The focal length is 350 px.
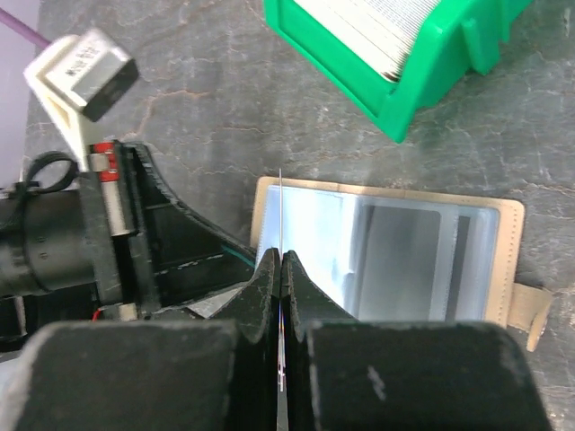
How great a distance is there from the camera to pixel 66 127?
175 millimetres

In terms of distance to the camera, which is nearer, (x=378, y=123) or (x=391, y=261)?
(x=378, y=123)

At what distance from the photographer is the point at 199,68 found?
29.9cm

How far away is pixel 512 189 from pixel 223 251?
168mm

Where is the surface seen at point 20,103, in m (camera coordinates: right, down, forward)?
(-0.382, -0.162, 0.500)

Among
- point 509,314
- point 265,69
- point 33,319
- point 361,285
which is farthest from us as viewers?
point 33,319

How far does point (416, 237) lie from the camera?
0.658 feet

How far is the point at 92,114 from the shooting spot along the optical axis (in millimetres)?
192

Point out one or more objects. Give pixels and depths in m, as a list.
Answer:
- thin credit card [281, 206]: 0.252 m
- green bin [422, 90]: 0.146 m

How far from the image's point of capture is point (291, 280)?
0.108m

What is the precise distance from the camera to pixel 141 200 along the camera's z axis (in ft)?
0.650

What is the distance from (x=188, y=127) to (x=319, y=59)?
150 millimetres

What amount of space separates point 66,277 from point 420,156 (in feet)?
0.688

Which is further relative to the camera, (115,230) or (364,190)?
(364,190)

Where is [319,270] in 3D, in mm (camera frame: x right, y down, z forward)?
(22, 36, 236)

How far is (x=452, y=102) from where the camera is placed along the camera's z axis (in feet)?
0.628

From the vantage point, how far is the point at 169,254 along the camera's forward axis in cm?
21.5

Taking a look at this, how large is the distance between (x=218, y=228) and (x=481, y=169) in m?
0.156
